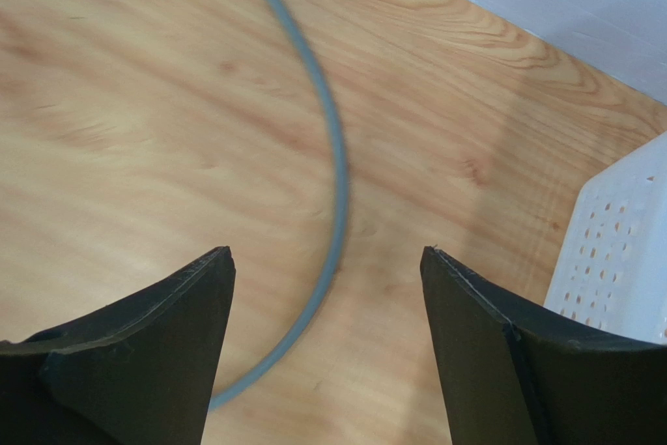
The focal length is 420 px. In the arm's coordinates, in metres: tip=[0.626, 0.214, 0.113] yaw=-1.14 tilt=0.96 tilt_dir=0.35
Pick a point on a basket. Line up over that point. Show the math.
Basket: at (660, 240)
Going straight down, the gripper lands at: (311, 252)
Offset right in the picture ~ 0.113 m
Offset up in the picture ~ 0.005 m
Picture right, in the arm's axes = (cos(yaw), sin(yaw)) = (cos(-1.14), sin(-1.14)) = (0.418, -0.909)
Picture up, in the arm's axes = (-sin(yaw), cos(yaw)) = (0.909, 0.418)
Move = offset right * picture right + offset up * picture up = 0.113 * (0.418, -0.909) + 0.005 * (0.909, 0.418) = (0.052, -0.101) m
Target = tip + move = (0.626, 0.214) + (0.052, -0.101) = (0.678, 0.113) m
Length of the move = sqrt(0.052**2 + (-0.101)**2) = 0.114 m
Lined up to begin with (within 0.02 m)? 0.114 >= 0.02, so no
